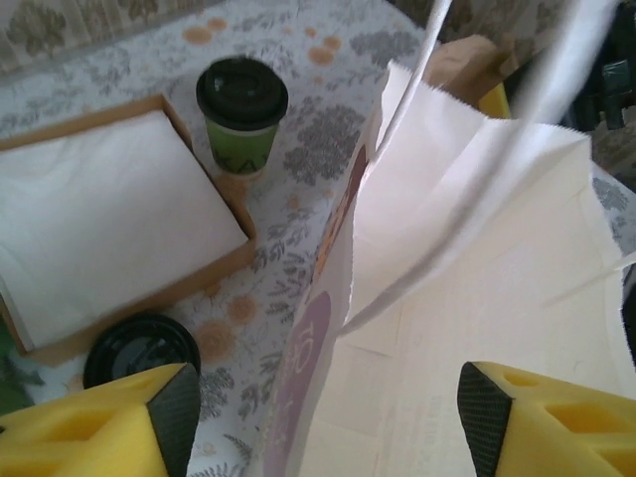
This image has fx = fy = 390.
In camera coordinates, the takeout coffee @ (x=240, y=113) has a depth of 356mm.
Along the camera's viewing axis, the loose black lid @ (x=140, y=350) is 335mm out.
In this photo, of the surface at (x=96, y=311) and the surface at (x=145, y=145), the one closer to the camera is the surface at (x=96, y=311).
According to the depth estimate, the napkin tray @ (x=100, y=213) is 363mm from the camera.
